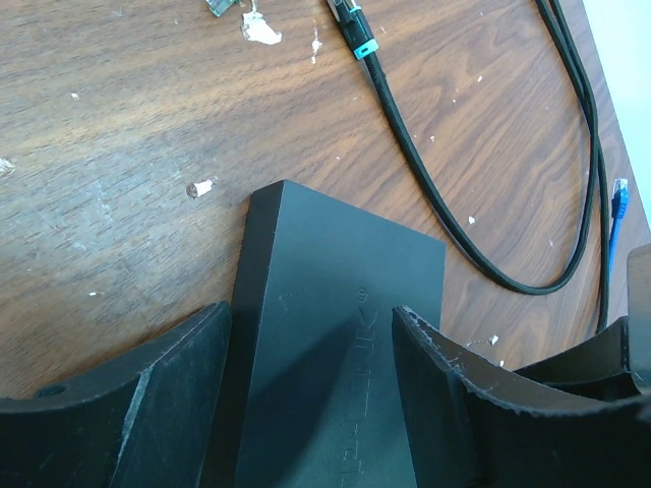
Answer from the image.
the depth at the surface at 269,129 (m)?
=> ~0.174 metres.
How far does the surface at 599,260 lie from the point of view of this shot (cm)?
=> ~41.1 centimetres.
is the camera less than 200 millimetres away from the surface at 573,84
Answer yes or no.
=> No.
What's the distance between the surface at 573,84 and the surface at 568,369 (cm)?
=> ~35.8 centimetres.
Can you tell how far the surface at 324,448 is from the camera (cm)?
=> ~14.7 centimetres.
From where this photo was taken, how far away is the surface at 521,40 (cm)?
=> ~34.0 centimetres.
